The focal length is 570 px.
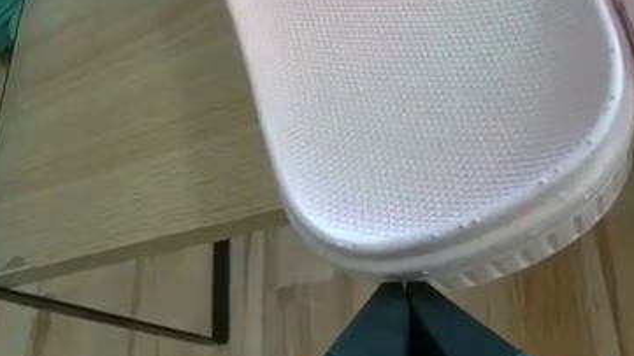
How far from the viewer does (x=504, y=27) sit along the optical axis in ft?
0.358

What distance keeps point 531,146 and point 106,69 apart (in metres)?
0.152

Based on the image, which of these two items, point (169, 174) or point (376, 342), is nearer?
point (376, 342)

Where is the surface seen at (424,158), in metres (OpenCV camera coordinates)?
(0.020, -0.003, 0.105)

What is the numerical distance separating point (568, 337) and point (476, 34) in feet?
0.587

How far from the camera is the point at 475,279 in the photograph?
3.94 inches

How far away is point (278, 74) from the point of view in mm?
128

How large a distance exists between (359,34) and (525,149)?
0.047m

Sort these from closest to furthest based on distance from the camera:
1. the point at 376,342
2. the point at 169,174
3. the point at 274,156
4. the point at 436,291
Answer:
1. the point at 376,342
2. the point at 436,291
3. the point at 274,156
4. the point at 169,174

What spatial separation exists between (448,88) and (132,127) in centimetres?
11.0

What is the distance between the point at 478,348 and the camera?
7.4 cm

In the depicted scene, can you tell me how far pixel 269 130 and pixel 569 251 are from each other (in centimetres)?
18.6

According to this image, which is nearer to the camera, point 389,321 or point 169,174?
point 389,321

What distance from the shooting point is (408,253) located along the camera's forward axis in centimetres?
9.8

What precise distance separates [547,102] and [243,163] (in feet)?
0.281

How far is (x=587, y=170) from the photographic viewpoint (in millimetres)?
89

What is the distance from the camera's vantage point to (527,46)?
0.105 meters

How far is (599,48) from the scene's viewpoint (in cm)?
9.7

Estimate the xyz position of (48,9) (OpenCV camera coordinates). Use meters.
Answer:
(-0.103, -0.065, 0.229)

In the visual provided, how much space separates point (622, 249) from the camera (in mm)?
242

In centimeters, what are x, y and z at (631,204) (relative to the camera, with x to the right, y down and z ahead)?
(14.4, 1.2, 24.8)

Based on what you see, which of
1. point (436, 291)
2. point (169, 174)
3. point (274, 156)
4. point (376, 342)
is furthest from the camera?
point (169, 174)
